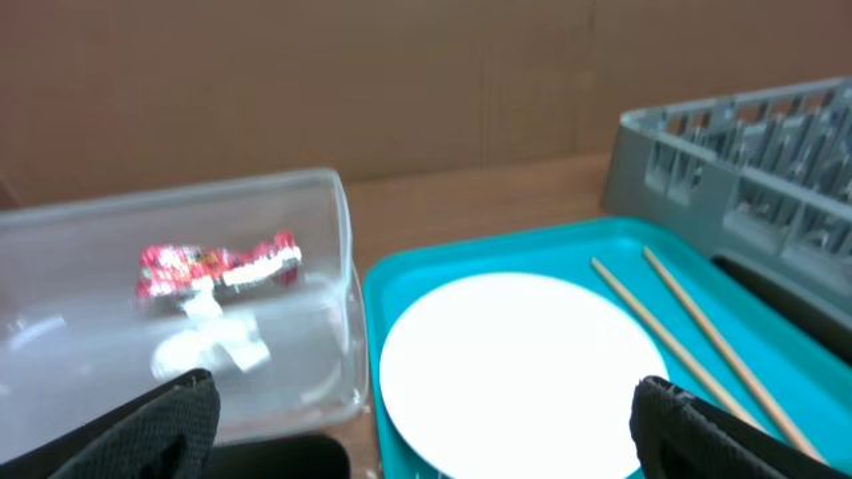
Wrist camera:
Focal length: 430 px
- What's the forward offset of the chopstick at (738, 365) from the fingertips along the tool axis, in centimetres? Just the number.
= 15.6
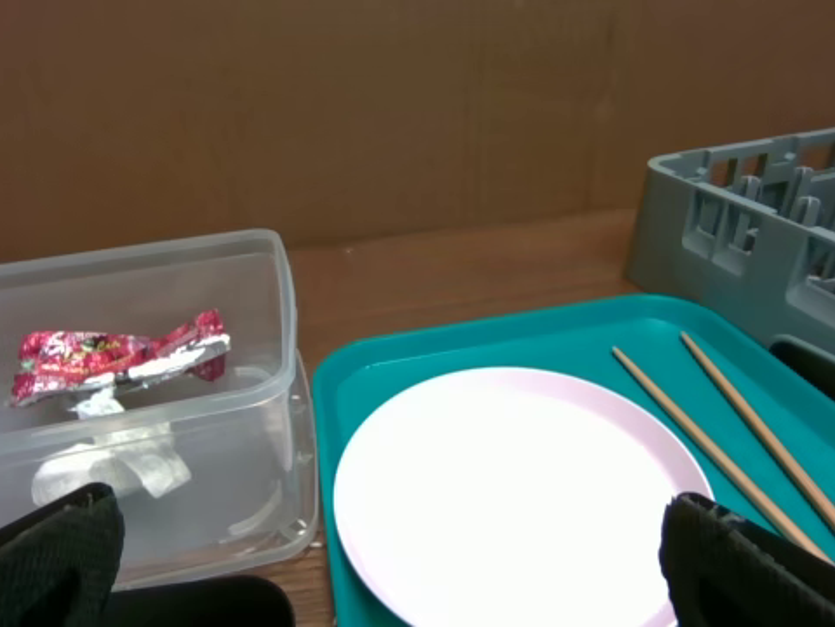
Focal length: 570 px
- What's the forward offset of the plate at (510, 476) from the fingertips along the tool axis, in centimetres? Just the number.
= 17.0
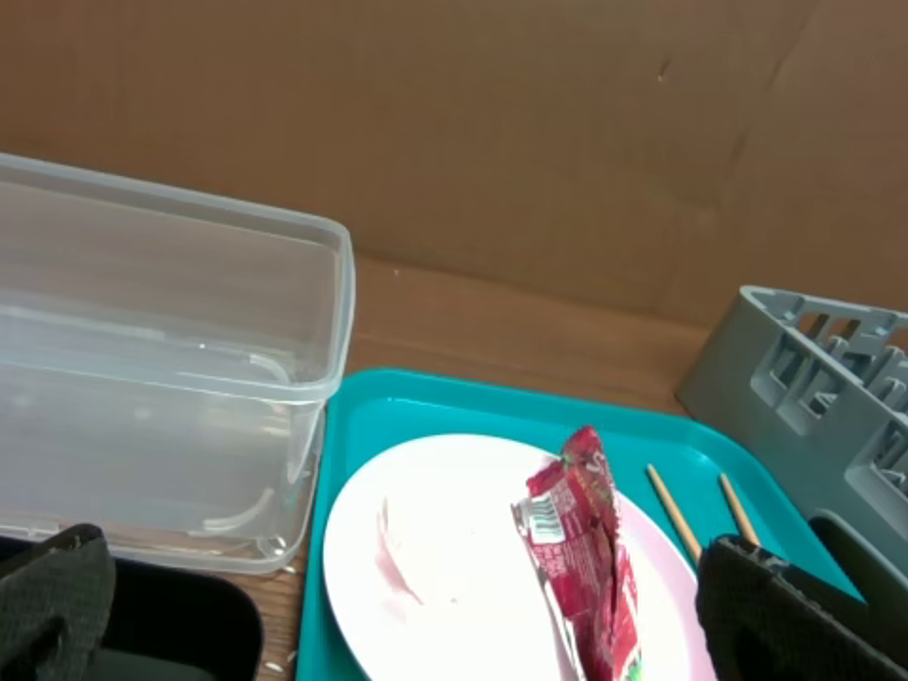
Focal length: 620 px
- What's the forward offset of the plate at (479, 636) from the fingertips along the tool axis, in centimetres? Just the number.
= 11.5
